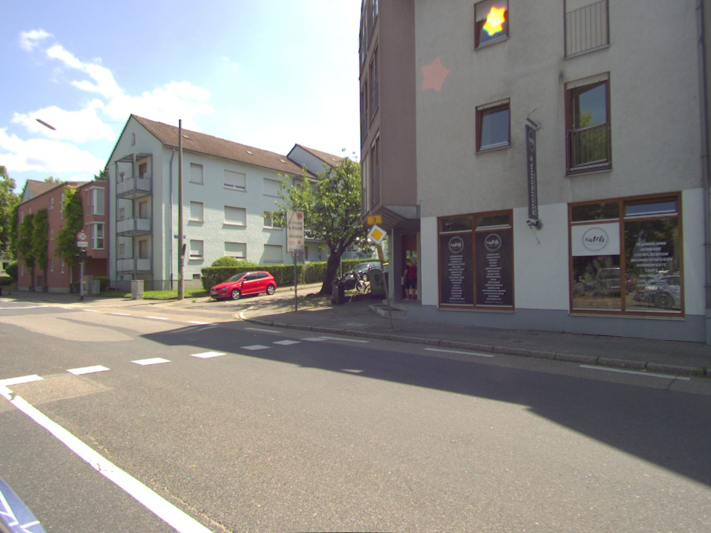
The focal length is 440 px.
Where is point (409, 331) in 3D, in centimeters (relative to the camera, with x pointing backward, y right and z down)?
(-1124, 135, 160)

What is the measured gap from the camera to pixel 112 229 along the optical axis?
35.5 meters

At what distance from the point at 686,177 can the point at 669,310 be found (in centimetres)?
270

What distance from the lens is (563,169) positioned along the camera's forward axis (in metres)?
10.7

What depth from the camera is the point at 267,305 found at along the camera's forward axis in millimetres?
19939

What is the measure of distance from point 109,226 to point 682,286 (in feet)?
124

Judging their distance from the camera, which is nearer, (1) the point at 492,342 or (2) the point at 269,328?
(1) the point at 492,342

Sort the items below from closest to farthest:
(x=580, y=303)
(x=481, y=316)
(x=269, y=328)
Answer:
(x=580, y=303), (x=481, y=316), (x=269, y=328)

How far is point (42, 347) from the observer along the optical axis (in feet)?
29.6

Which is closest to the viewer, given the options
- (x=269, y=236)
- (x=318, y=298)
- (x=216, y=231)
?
(x=318, y=298)

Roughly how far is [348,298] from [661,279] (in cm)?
1249

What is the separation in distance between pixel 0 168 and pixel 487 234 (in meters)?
71.7

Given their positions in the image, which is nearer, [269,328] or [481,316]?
[481,316]

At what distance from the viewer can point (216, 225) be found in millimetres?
33591

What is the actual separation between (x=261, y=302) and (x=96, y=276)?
24.3 meters

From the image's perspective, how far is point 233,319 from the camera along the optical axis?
1558cm

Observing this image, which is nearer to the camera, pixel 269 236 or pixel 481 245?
pixel 481 245

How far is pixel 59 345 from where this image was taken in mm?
9305

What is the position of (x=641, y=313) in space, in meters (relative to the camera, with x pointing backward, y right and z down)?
(-9.87, 6.26, 1.01)

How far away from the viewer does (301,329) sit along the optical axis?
12.7m

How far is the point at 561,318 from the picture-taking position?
10773mm

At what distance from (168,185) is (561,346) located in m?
28.7

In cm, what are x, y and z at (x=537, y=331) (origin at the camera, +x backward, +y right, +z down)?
(-1088, 443, 152)
